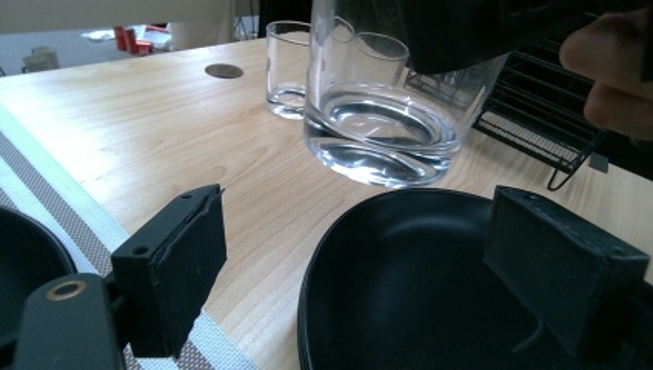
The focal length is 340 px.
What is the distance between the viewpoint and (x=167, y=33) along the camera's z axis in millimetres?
2244

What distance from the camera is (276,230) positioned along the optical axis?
24.1 centimetres

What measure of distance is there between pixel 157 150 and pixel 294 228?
14.3cm

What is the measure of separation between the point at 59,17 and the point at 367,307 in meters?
1.63

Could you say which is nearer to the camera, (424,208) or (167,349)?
(167,349)

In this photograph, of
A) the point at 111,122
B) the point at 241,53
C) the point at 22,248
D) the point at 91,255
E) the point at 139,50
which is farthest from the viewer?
the point at 139,50

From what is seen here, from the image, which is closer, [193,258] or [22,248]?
[193,258]

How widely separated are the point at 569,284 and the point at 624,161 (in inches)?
20.34

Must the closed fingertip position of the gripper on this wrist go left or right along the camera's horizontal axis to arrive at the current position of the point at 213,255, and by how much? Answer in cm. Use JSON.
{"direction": "left", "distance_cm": 4.0}

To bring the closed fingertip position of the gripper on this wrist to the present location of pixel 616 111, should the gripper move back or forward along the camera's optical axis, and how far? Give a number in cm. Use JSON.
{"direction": "forward", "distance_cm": 1.9}

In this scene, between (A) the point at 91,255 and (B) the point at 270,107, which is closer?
(A) the point at 91,255

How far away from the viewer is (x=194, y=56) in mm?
460

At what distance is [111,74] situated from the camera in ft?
1.24

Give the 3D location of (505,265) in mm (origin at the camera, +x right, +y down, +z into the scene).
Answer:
(50, 22, 92)

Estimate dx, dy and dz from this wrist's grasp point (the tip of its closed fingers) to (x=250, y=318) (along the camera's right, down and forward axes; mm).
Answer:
(-52, 67, 73)

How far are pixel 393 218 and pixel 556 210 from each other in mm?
151

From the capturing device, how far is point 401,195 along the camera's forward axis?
23.7cm

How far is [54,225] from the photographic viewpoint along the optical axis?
20.9 centimetres

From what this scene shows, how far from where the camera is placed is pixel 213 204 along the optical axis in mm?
88

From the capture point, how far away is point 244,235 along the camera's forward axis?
232 mm

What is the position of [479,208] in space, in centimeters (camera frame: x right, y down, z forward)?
(11.4, 1.8, 24.7)

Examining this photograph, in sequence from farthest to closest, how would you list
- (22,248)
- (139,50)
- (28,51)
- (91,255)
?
(139,50) > (28,51) > (91,255) > (22,248)

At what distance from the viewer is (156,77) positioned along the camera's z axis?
1.279 ft

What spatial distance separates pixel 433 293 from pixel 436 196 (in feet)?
0.24

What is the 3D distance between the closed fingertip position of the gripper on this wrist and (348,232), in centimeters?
9.5

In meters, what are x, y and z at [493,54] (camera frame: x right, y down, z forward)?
(0.041, -0.032, 0.081)

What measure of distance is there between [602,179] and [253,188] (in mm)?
406
